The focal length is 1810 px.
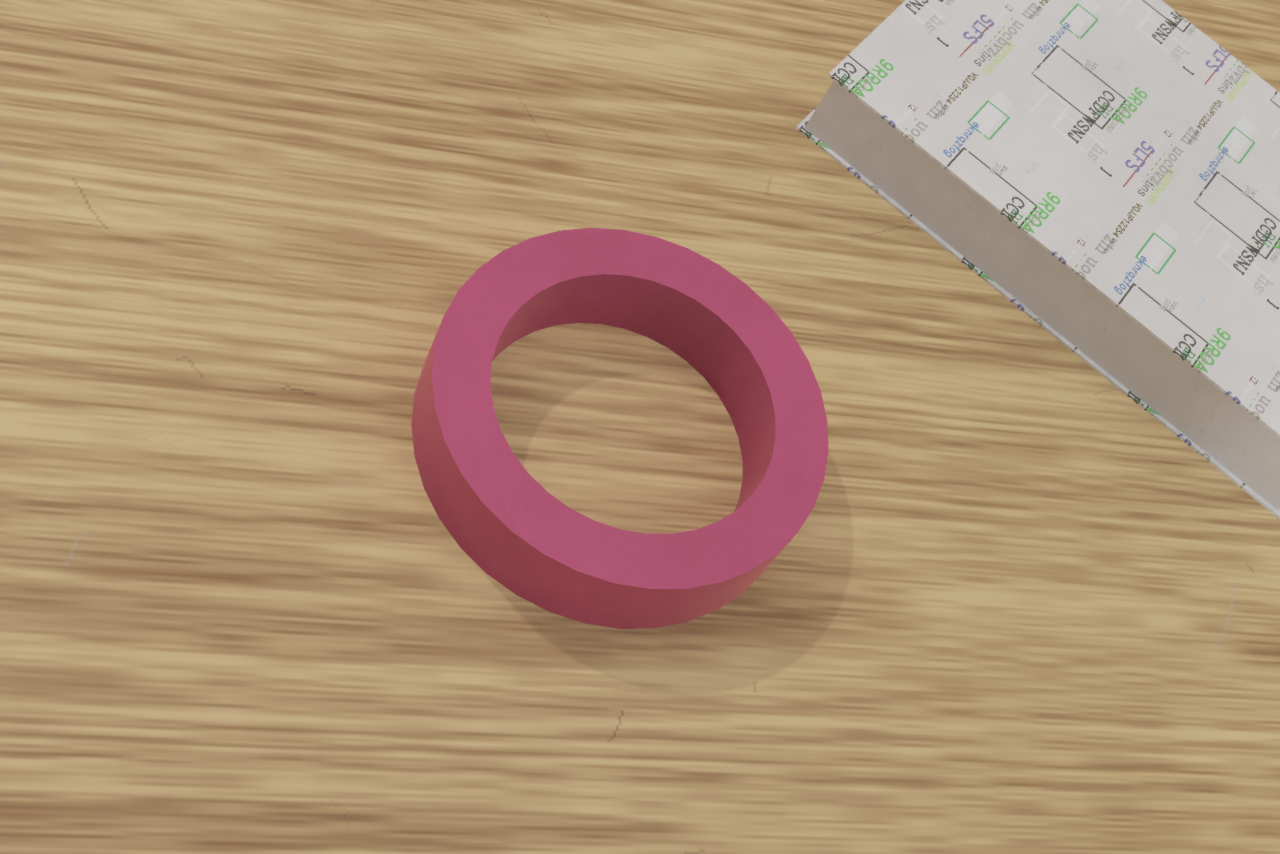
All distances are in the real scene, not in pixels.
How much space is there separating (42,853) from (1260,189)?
0.408 m

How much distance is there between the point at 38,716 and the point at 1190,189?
1.216 ft

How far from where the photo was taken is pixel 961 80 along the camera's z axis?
553 mm

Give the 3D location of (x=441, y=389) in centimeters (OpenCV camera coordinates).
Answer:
(-4.8, -0.9, 44.3)

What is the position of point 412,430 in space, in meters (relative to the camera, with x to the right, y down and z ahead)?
(-0.058, 0.001, 0.462)

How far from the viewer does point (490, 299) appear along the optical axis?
18.13 inches

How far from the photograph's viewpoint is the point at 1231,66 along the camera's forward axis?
598mm

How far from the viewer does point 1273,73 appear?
0.646 meters

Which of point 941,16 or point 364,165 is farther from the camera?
point 941,16

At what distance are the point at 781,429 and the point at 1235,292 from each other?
167 mm

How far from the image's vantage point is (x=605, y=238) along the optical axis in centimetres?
48.2

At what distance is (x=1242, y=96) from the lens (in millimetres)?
592

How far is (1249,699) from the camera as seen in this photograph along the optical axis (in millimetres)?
504

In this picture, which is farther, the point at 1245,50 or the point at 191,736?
the point at 1245,50

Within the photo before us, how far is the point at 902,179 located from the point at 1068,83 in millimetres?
67

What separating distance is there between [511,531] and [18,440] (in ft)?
0.387

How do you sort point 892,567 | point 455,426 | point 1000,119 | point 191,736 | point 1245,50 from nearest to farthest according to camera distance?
point 191,736
point 455,426
point 892,567
point 1000,119
point 1245,50

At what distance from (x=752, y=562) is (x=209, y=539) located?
13.1 cm

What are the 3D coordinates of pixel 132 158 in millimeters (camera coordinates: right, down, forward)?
(-133, -71, 476)

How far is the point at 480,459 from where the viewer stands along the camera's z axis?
1.431 ft

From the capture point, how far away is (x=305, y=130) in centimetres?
49.9

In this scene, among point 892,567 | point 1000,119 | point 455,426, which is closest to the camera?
point 455,426

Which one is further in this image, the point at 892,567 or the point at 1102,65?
the point at 1102,65
